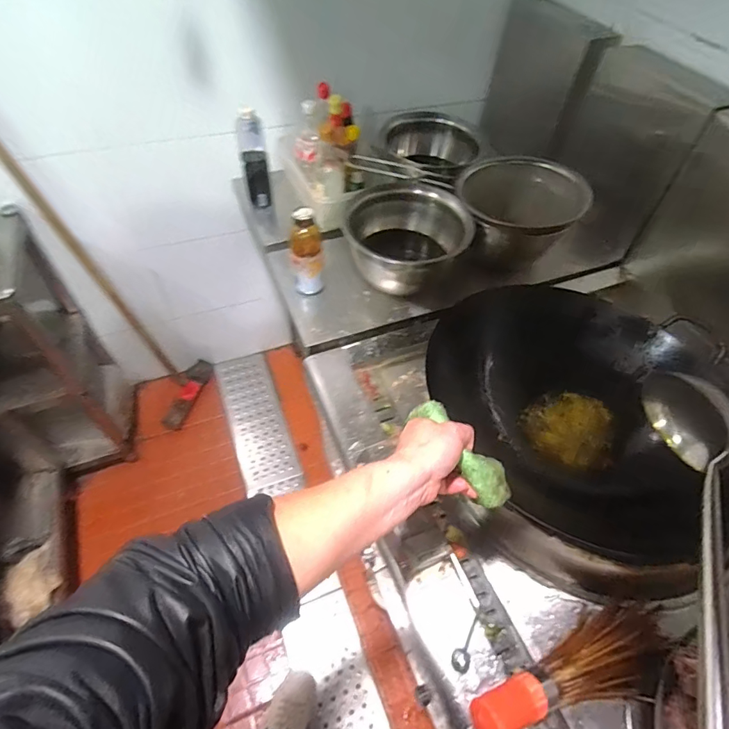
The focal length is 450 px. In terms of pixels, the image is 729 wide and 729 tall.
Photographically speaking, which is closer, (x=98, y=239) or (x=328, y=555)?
(x=328, y=555)

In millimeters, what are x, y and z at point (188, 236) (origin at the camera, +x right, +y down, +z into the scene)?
(-586, -428, 1499)

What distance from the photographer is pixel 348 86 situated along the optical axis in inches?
56.54

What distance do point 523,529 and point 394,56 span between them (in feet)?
4.761

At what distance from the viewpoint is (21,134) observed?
40.69 inches

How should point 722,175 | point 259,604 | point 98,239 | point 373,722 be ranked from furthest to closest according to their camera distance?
point 98,239 > point 373,722 > point 722,175 > point 259,604

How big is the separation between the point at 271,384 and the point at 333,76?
3.673 ft

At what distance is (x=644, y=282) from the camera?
3.517ft

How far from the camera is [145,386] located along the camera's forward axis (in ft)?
5.636

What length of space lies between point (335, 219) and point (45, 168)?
0.725 metres

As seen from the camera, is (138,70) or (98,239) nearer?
(138,70)

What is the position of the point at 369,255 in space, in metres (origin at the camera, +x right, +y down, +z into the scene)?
(0.010, -0.229, 0.949)

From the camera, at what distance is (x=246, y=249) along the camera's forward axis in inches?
64.90

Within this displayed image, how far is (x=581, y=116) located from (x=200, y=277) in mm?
1277

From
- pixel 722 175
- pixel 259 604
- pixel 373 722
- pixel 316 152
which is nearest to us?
pixel 259 604

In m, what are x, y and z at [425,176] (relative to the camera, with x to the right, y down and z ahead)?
(0.156, -0.481, 1.151)

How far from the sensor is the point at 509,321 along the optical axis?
68.5 cm

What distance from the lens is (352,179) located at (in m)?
1.150

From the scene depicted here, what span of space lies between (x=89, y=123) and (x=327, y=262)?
2.302 ft

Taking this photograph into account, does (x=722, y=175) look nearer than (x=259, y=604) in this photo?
No

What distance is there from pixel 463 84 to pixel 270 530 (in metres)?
1.694

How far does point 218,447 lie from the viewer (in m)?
1.635

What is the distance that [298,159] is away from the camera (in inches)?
44.88
